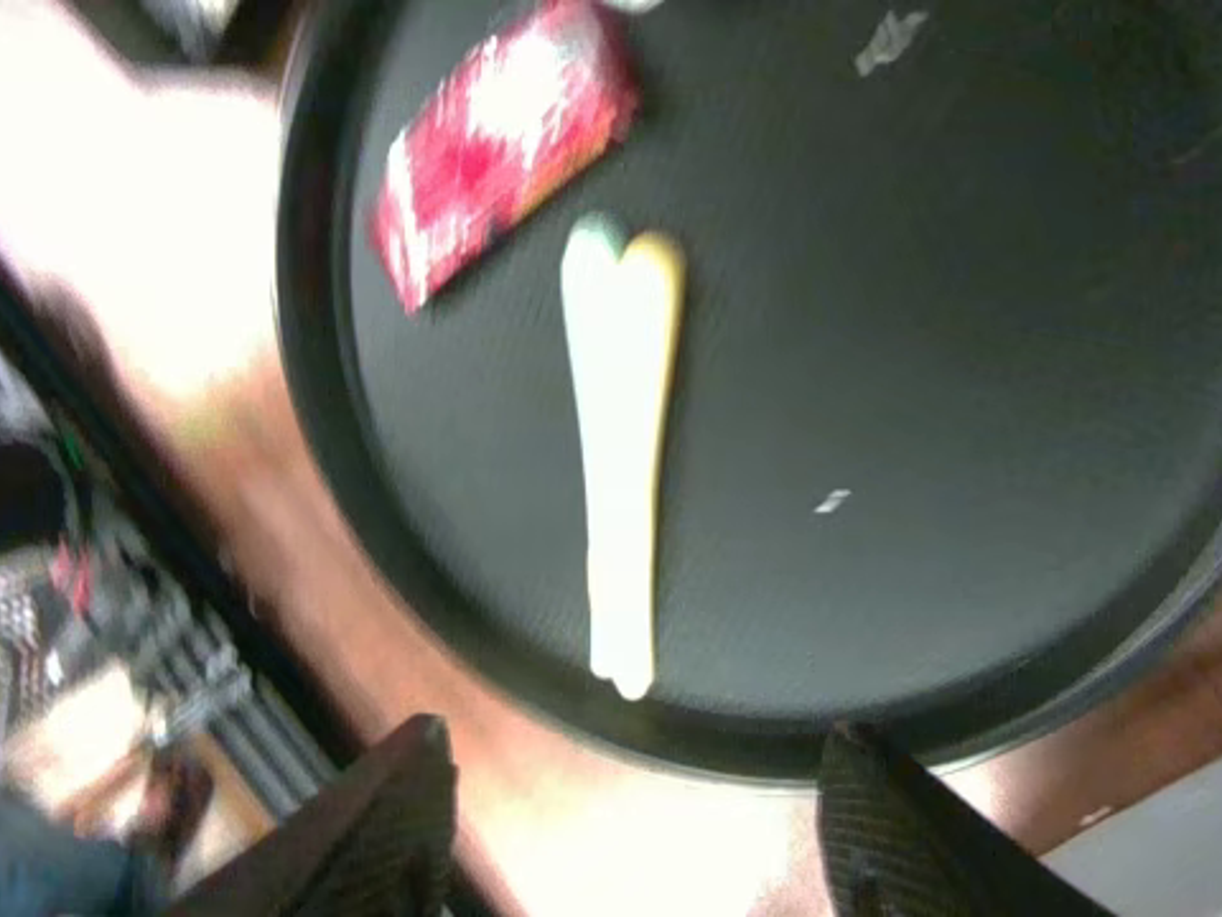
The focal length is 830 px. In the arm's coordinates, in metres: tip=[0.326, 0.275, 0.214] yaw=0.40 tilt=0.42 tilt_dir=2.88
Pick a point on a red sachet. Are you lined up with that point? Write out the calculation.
Red sachet: pixel (528, 110)
Going straight down, the gripper lands at: (841, 455)
Gap right in the picture ≈ -0.112 m
Gap up in the picture ≈ 0.121 m
Picture right, in the arm's axes = (cos(yaw), sin(yaw)) = (cos(0.40), sin(0.40)) = (0.921, 0.389)
Picture up, in the arm's axes = (-sin(yaw), cos(yaw)) = (-0.389, 0.921)
Move = gap right × picture right + gap up × picture up = -0.112 × (0.921, 0.389) + 0.121 × (-0.389, 0.921) = (-0.150, 0.068) m
Target = tip + move = (0.326, 0.275) + (-0.150, 0.068) = (0.176, 0.343) m
Distance to move = √((-0.150)² + 0.068²) = 0.165 m
Lined up (within 0.02 m)? 0.165 ≥ 0.02, so no
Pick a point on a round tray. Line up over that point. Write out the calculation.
Round tray: pixel (1004, 225)
Going straight down, the gripper lands at: (841, 455)
Gap right in the picture ≈ 0.048 m
Gap up in the picture ≈ 0.078 m
Picture right, in the arm's axes = (cos(yaw), sin(yaw)) = (cos(0.40), sin(0.40)) = (0.921, 0.389)
Picture up, in the arm's axes = (-sin(yaw), cos(yaw)) = (-0.389, 0.921)
Move = gap right × picture right + gap up × picture up = 0.048 × (0.921, 0.389) + 0.078 × (-0.389, 0.921) = (0.014, 0.091) m
Target = tip + move = (0.326, 0.275) + (0.014, 0.091) = (0.340, 0.366) m
Distance to move = √(0.014² + 0.091²) = 0.092 m
Lined up before moving (within 0.02 m)? 0.092 ≥ 0.02, so no
